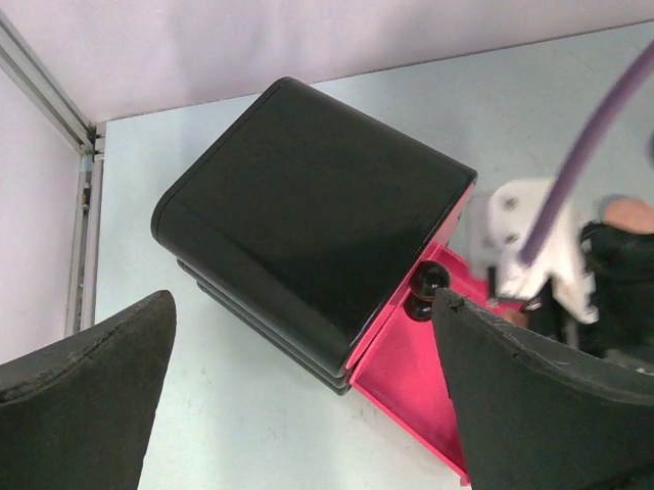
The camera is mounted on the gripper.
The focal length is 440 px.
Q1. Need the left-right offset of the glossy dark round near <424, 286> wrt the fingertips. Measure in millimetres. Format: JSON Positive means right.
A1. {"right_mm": 90}

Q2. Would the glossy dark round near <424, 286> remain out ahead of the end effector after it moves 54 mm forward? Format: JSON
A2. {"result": true}

